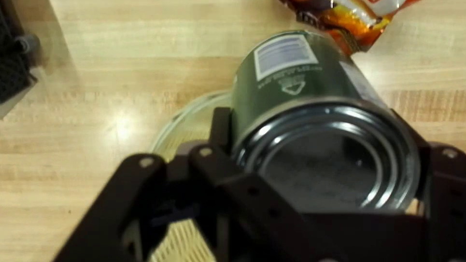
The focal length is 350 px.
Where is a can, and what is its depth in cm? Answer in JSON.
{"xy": [319, 137], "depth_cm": 12.5}
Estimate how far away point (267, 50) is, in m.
0.165
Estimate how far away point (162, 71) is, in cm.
25.9
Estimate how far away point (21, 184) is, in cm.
29.8
